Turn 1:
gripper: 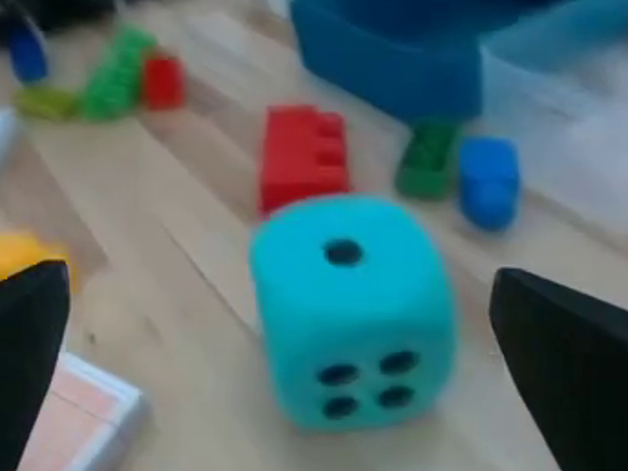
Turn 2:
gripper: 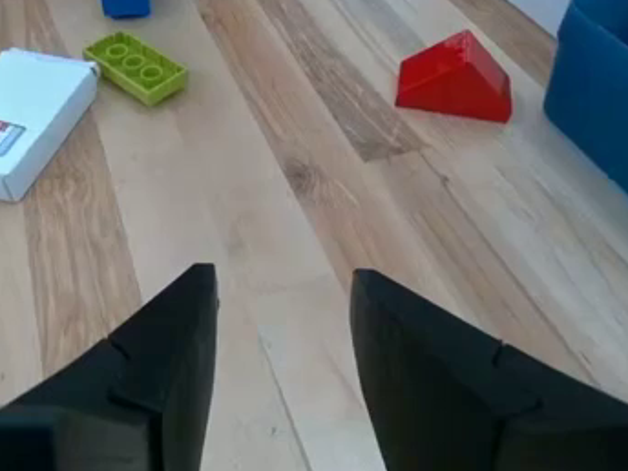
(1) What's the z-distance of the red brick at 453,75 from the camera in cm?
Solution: That's 32.8 centimeters.
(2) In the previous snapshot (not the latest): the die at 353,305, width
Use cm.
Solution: Close to 7.9 centimeters.
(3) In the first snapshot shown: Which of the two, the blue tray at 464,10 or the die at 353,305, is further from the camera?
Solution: That would be the blue tray.
